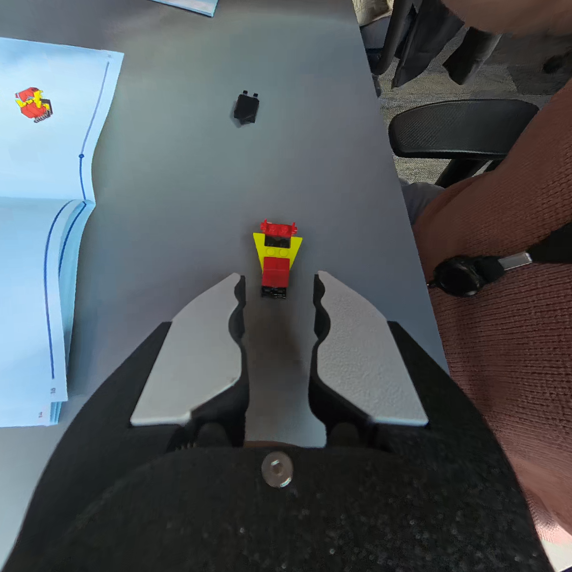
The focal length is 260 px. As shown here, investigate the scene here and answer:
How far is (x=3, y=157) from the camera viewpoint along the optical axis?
6.12 inches

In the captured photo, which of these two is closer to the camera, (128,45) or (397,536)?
(397,536)

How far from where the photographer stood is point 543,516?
0.199 meters

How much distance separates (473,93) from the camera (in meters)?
1.294

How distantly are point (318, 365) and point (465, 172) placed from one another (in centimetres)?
46.4

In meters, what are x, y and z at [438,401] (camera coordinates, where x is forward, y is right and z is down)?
(0.066, 0.039, 0.030)

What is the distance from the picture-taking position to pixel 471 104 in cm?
33.1

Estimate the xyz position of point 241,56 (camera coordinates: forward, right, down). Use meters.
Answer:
(0.215, -0.037, -0.188)

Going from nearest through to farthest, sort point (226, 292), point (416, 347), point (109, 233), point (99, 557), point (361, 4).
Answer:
point (99, 557) → point (416, 347) → point (226, 292) → point (109, 233) → point (361, 4)

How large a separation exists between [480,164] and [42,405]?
0.541 metres

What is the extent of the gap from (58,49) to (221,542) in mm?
307

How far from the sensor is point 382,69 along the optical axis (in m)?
0.705

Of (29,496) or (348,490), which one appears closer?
(348,490)

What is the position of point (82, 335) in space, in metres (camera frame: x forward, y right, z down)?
(0.147, -0.120, 0.030)

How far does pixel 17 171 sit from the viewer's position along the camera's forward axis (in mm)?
157

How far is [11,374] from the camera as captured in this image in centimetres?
13.0

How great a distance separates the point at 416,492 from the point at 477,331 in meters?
0.184

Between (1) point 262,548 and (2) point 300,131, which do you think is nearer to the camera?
(1) point 262,548

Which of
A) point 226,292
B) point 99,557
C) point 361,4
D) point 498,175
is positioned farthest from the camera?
point 361,4

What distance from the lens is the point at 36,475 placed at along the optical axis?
0.417 ft

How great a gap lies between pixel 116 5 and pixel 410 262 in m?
0.311

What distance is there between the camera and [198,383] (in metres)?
0.069
